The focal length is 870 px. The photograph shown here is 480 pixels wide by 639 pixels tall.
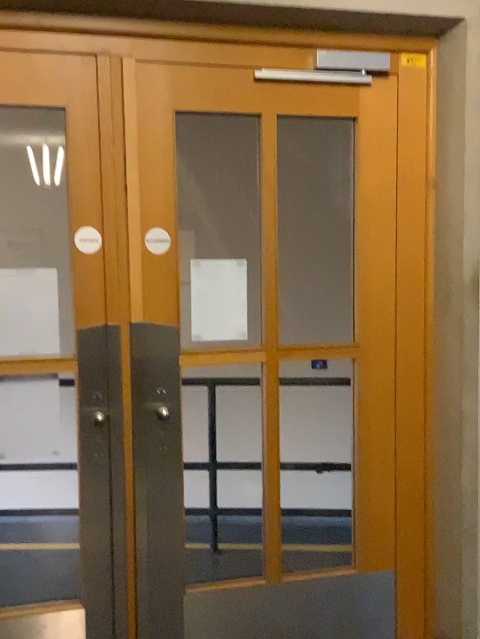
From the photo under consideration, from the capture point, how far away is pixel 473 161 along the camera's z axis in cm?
315

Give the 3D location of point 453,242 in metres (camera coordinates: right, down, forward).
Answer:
(0.78, -0.28, 3.17)

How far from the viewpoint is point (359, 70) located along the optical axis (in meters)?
3.20

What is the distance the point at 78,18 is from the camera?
9.41 feet

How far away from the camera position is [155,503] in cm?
313

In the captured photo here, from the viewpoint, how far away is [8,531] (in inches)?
163

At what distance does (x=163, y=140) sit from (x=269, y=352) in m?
0.85

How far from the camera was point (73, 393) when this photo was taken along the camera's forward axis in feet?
9.98

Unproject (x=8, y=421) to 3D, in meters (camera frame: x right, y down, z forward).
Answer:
(-0.80, 0.36, 3.04)

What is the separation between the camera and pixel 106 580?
3.11 metres

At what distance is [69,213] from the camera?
3.00 meters

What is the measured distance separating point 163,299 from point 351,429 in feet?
3.01

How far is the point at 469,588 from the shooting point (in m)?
3.26

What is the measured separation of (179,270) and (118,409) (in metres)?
0.54

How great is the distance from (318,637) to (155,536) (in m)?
0.78

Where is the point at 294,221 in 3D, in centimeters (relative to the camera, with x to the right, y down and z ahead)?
(31, -56, 498)

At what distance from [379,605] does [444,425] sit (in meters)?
0.77
